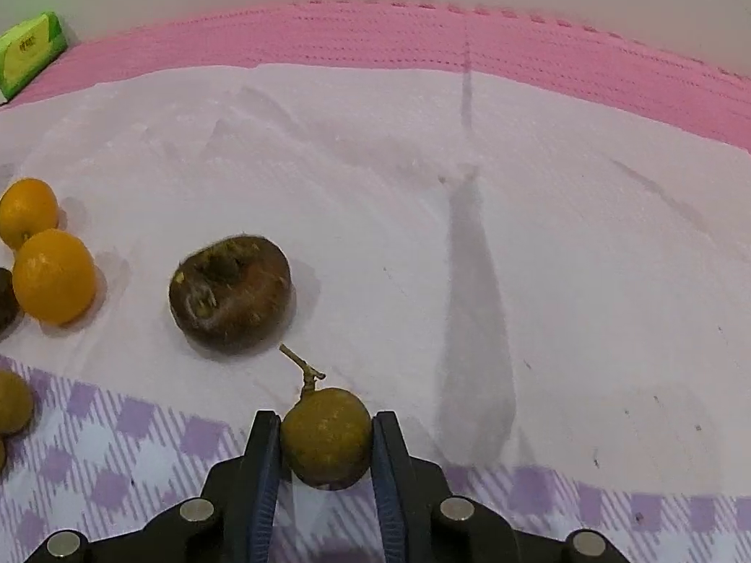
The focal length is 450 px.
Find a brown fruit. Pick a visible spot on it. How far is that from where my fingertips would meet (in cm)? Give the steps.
Where the fingertips would meet: at (326, 434), depth ≈ 12.9 cm
Brown fruit: at (232, 289), depth ≈ 13.7 cm
Ahead = object depth − fingertip depth = 13.7 − 12.9 = 0.8 cm
Right of the fingertips ≈ -3.0 cm
Down from the fingertips ≈ -4.4 cm
Distance = √(ahead² + right² + down²) = √(0.8² + (-3.0)² + (-4.4)²) = 5.4 cm
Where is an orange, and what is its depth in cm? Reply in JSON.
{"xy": [55, 282], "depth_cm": 14.7}
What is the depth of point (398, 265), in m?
0.16
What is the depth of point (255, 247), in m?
0.15
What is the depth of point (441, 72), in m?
0.25
